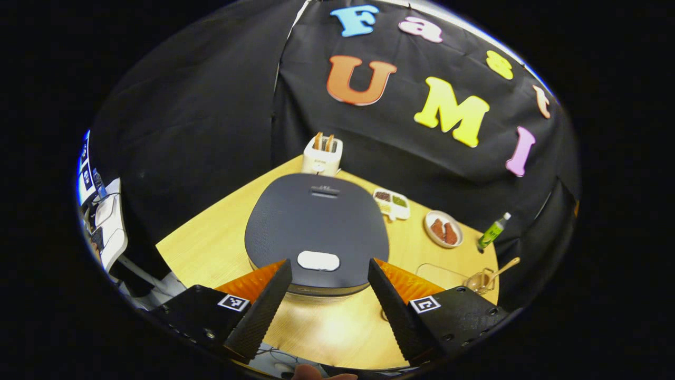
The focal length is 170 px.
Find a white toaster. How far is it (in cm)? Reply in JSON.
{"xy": [322, 154], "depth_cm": 47.8}
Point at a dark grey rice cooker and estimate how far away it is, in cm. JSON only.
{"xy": [317, 226], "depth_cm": 22.1}
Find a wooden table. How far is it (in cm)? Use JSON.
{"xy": [210, 248], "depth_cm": 29.8}
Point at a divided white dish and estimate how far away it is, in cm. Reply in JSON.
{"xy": [393, 202], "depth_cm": 59.6}
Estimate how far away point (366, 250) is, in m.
0.202
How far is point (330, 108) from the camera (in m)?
0.706
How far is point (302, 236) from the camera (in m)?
0.202
